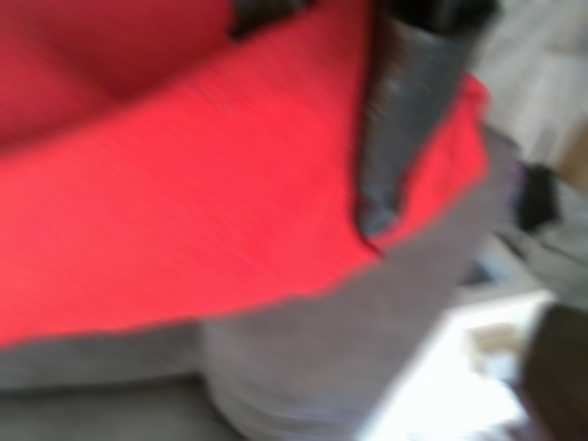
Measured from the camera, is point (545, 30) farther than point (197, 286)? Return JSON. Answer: {"answer": true}
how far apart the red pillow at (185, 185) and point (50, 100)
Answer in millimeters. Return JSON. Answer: {"answer_mm": 37}
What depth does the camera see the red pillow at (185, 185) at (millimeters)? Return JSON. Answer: {"answer_mm": 62}
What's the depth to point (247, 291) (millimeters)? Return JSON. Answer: {"answer_mm": 83}
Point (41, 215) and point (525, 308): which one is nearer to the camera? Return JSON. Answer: {"answer": "point (41, 215)"}
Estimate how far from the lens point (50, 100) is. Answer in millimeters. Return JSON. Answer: {"answer_mm": 72}
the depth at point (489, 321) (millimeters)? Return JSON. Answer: {"answer_mm": 801}
